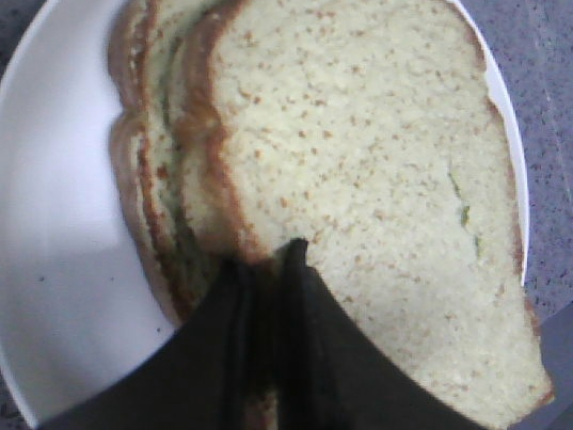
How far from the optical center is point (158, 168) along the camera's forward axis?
0.127 m

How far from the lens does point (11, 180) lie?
4.62 inches

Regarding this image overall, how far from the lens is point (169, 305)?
0.438 ft

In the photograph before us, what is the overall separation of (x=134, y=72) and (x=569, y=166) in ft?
0.716

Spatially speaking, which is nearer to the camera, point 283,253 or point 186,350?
point 186,350

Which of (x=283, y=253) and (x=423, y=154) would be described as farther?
(x=423, y=154)

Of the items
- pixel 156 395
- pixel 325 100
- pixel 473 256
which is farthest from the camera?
pixel 473 256

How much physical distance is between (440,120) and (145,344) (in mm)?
104

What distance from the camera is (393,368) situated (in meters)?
0.081

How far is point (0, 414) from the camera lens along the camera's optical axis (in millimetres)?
129

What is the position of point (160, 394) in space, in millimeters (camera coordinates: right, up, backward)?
(-16, -23, -68)

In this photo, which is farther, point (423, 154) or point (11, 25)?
point (423, 154)

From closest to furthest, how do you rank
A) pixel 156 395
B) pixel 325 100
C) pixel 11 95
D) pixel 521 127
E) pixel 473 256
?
pixel 156 395, pixel 11 95, pixel 325 100, pixel 473 256, pixel 521 127

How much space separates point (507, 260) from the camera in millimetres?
170

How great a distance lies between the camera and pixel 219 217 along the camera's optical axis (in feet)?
0.397

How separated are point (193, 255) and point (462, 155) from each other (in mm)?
86

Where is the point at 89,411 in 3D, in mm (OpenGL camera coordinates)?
(-23, -23, -63)

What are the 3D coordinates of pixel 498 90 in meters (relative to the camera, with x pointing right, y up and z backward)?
(0.079, 0.047, -0.196)

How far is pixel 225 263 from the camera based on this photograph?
0.121 m

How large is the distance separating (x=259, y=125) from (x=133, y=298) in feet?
0.189

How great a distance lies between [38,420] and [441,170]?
121 mm

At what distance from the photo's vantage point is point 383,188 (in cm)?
14.3

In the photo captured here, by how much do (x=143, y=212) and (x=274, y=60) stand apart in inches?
1.94
